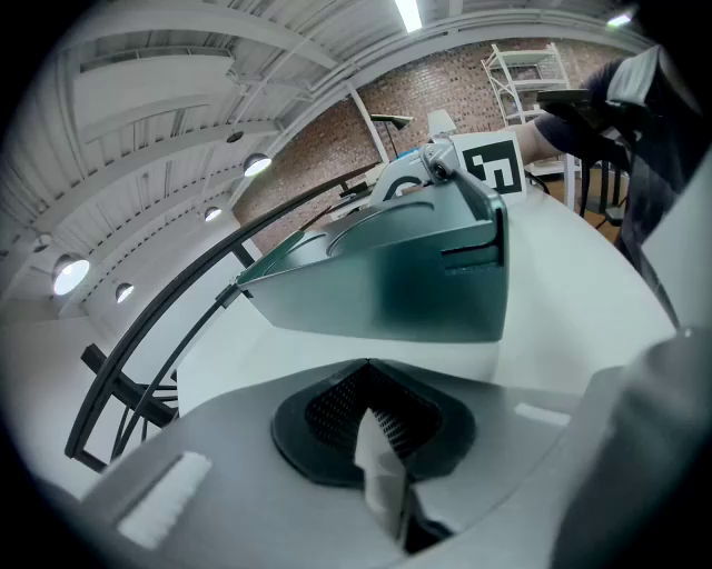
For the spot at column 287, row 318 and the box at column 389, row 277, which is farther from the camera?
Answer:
the spot at column 287, row 318
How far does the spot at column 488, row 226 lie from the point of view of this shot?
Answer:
6.1 cm
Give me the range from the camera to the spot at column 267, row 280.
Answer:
16.4 cm
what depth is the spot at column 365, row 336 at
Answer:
16.1 cm
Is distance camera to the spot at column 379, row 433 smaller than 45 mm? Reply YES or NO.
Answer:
NO
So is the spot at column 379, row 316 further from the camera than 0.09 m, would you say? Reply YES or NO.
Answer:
YES
